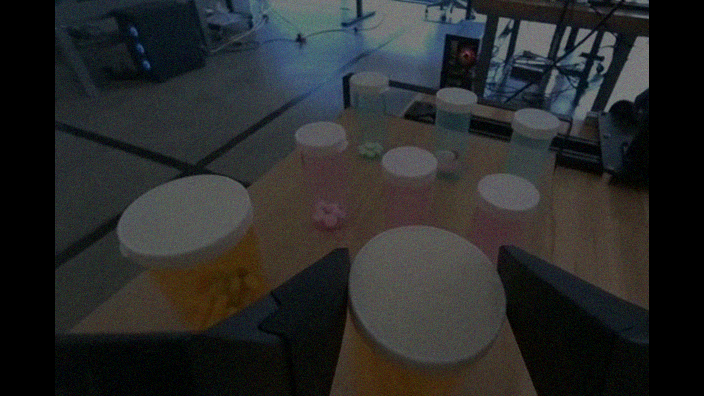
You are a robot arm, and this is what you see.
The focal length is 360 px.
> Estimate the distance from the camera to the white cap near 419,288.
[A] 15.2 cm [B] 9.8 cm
B
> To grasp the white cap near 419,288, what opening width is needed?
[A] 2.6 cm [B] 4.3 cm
B
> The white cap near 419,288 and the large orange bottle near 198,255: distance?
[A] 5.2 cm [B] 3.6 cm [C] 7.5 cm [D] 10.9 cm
C
